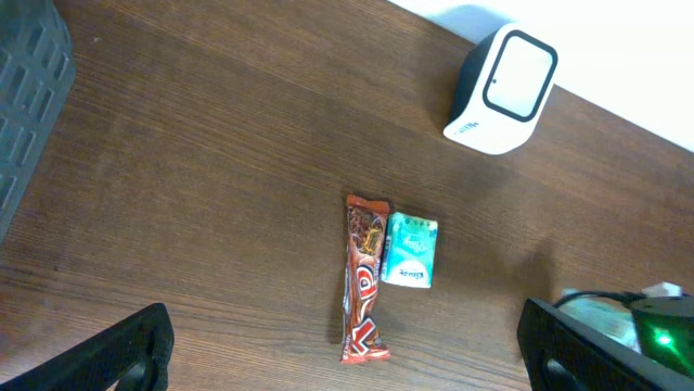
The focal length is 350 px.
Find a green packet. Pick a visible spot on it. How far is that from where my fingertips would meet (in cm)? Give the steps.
Where the fingertips would meet: pixel (344, 321), depth ≈ 9.5 cm
Green packet: pixel (413, 231), depth ≈ 38.1 cm
Forward = object depth − fingertip depth = 38.1 − 9.5 = 28.6 cm
Right of the fingertips ≈ 7.1 cm
Down from the fingertips ≈ 0.4 cm
Total distance = √(forward² + right² + down²) = √(28.6² + 7.1² + 0.4²) = 29.5 cm
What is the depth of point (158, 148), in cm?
34.6
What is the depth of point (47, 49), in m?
0.255
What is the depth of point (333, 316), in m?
0.380
